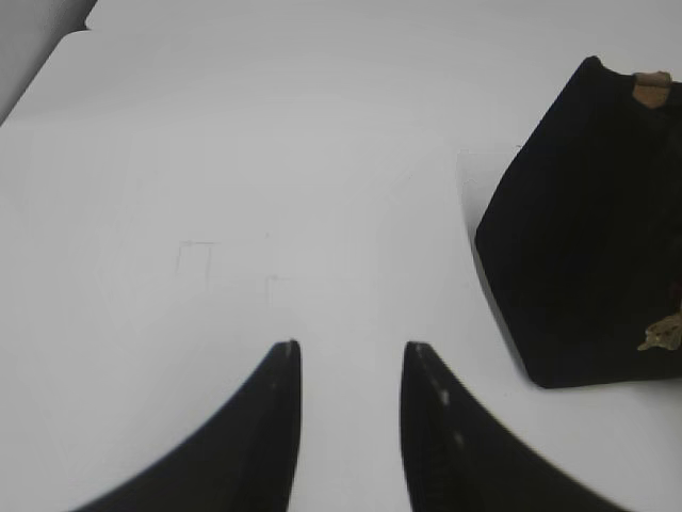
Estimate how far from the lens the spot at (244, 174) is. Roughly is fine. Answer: Roughly 52 centimetres.
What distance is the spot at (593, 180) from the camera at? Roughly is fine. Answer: 33 centimetres.
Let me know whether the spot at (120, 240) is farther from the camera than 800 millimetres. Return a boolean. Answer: false
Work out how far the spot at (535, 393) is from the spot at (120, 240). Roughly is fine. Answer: Roughly 35 centimetres.
